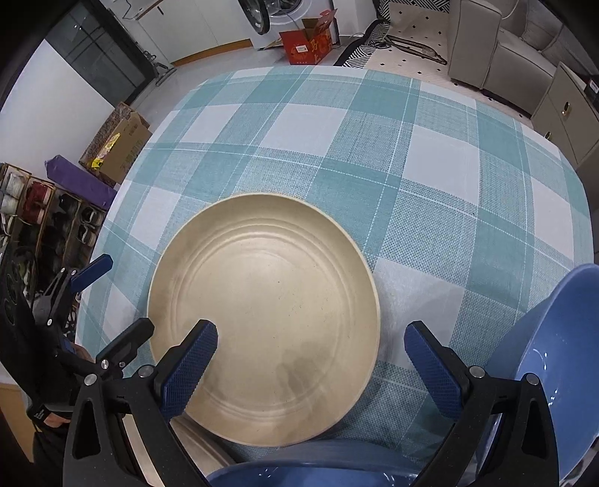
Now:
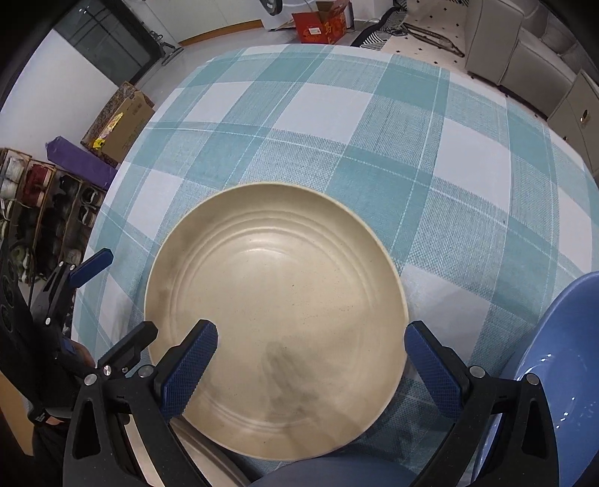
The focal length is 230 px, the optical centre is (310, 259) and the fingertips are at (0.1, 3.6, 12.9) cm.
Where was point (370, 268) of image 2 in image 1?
[346, 264]
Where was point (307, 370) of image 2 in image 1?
[297, 362]
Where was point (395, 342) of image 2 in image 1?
[370, 328]
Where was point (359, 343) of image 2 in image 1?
[340, 332]
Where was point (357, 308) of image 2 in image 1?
[337, 301]
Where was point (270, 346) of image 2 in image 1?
[264, 341]
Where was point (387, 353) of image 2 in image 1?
[364, 337]
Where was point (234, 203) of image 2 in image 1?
[227, 213]
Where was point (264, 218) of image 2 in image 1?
[254, 225]
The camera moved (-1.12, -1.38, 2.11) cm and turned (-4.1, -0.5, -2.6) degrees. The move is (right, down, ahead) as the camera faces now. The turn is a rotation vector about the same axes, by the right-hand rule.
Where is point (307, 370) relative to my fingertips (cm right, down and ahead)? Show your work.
Match in image 1: (297, 362)
Lens distortion: too large to triangulate
Depth by eye: about 14.3 cm
Right of the camera: about -0.2 cm
Down from the camera: about 7.6 cm
From the fingertips = (right, down, depth) - fingertips = (-0.2, 7.6, 14.3) - (0.1, 3.6, 12.9) = (-0.3, 4.0, 1.4) cm
If I closed now, would that point be between the fingertips? no
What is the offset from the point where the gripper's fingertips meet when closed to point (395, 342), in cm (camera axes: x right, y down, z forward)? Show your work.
Match in image 1: (370, 328)
Lens distortion: too large to triangulate
Depth by eye: about 11.9 cm
Right of the camera: about 4.9 cm
Down from the camera: about 4.7 cm
From the fingertips = (right, down, depth) - fingertips = (4.9, 4.7, 11.9) - (0.1, 3.6, 12.9) = (4.8, 1.1, -1.0) cm
If I closed now, would that point be between the fingertips? maybe
